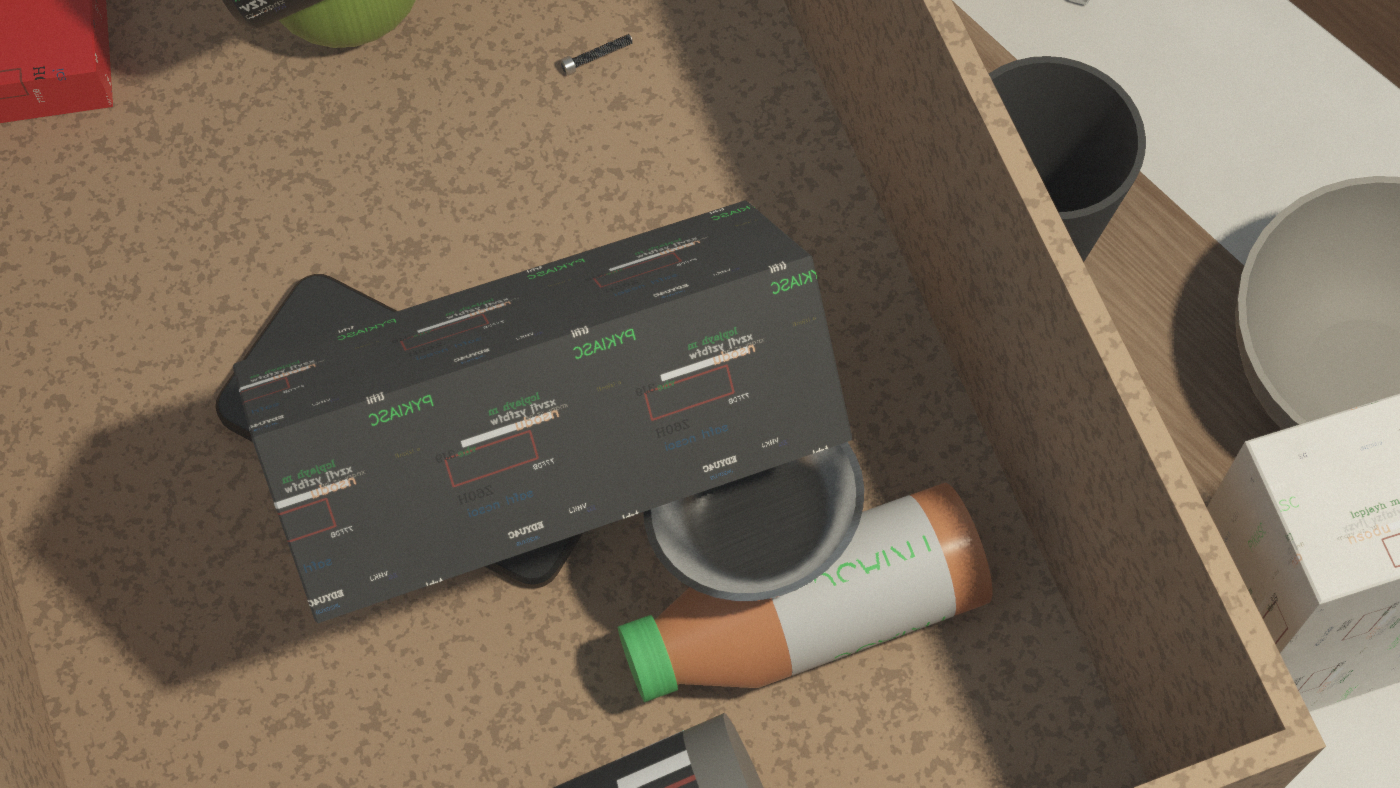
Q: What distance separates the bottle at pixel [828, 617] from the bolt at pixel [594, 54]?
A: 28.6 cm.
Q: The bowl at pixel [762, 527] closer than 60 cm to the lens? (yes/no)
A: No.
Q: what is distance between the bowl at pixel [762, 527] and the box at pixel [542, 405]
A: 12.0 cm.
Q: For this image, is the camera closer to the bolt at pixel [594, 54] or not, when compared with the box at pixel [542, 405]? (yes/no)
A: No.
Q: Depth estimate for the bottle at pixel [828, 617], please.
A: 80.3 cm.
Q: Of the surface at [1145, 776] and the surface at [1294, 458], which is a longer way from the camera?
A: The surface at [1145, 776].
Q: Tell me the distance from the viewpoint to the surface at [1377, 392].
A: 88.4 cm.
